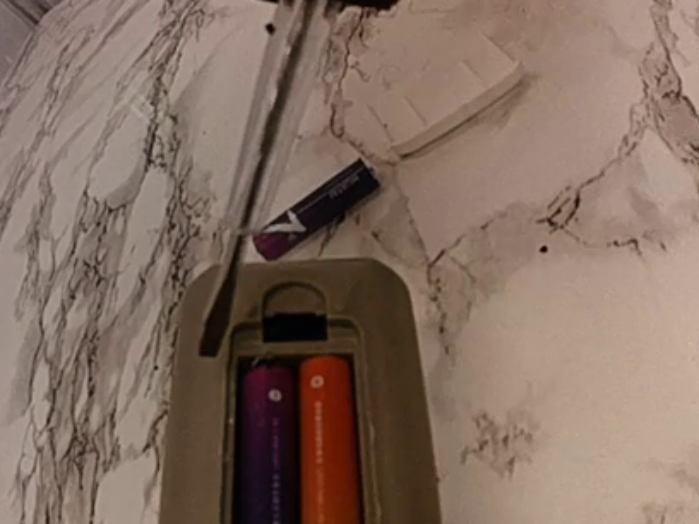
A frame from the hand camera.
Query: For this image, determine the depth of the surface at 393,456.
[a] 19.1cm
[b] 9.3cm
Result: [b] 9.3cm
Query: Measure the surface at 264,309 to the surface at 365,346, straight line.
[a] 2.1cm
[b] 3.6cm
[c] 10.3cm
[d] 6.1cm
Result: [a] 2.1cm
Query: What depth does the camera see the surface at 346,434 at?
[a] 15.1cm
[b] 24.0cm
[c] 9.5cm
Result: [c] 9.5cm
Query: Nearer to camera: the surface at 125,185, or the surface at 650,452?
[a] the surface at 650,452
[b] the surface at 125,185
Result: [a] the surface at 650,452
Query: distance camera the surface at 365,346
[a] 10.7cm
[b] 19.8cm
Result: [a] 10.7cm
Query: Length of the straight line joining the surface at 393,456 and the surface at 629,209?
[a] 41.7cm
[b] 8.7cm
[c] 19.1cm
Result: [b] 8.7cm
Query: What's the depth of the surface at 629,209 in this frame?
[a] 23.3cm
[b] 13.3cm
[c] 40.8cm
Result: [b] 13.3cm
